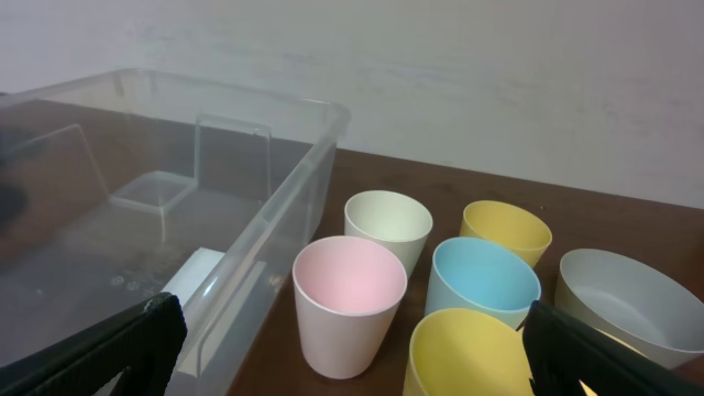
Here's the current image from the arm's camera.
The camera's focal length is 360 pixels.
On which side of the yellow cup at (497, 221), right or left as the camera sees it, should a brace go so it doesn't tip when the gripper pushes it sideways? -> right
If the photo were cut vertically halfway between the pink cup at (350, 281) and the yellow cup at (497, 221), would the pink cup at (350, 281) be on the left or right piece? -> left
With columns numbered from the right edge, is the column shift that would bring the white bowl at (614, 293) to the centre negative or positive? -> positive
